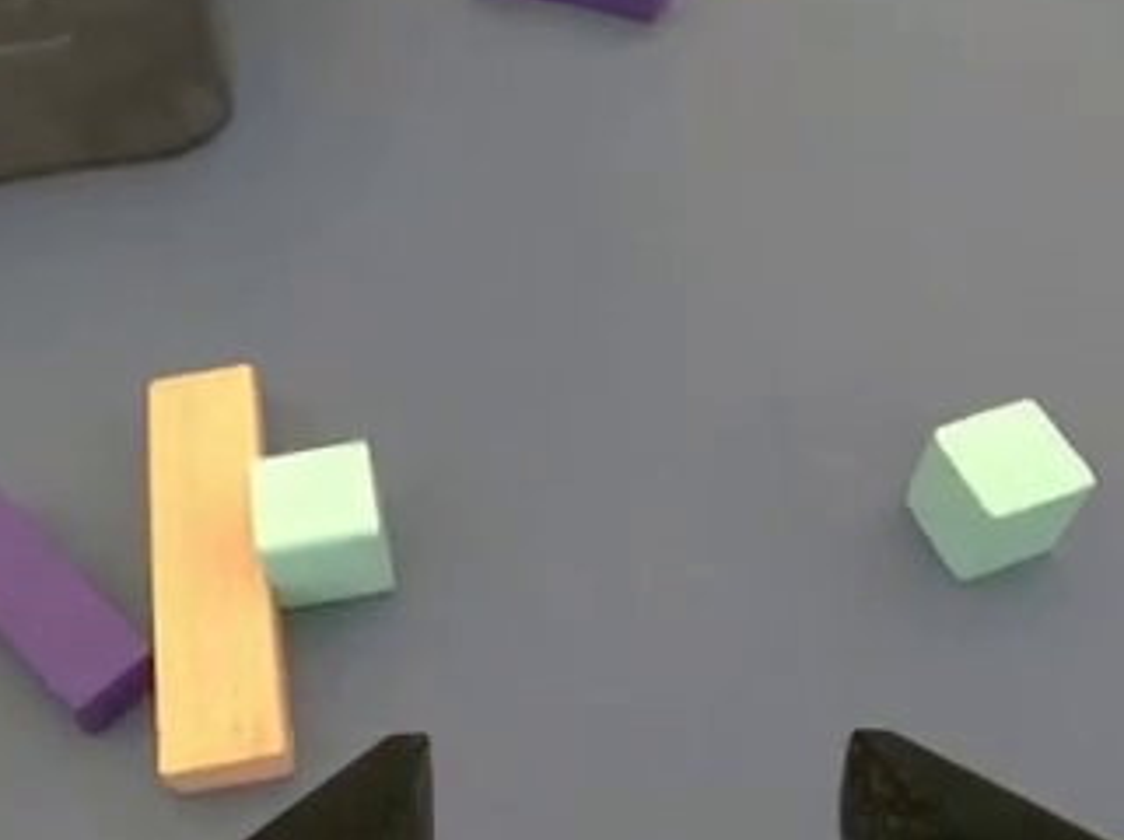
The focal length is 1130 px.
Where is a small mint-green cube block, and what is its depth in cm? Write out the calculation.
Position in the image: (1003, 477)
Edges: (926, 535), (1066, 442)
Span in pixels = sqrt((1066 - 926)**2 + (535 - 442)**2) = 168 px
Real span ~ 4.0 cm
Depth = focal length * real span / span in pixels = 1130 * 4.0 / 168 = 26.9 cm
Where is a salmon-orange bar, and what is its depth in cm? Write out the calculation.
Position in the image: (218, 635)
Edges: (153, 581), (265, 575)
Span in pixels = sqrt((265 - 153)**2 + (581 - 575)**2) = 112 px
Real span ~ 2.8 cm
Depth = focal length * real span / span in pixels = 1130 * 2.8 / 112 = 28.2 cm
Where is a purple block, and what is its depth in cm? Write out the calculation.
Position in the image: (64, 628)
Edges: (4, 637), (76, 570)
Span in pixels = sqrt((76 - 4)**2 + (637 - 570)**2) = 98 px
Real span ~ 2.3 cm
Depth = focal length * real span / span in pixels = 1130 * 2.3 / 98 = 26.5 cm
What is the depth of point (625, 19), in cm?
41.2
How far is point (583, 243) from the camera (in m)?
0.355
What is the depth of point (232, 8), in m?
0.424
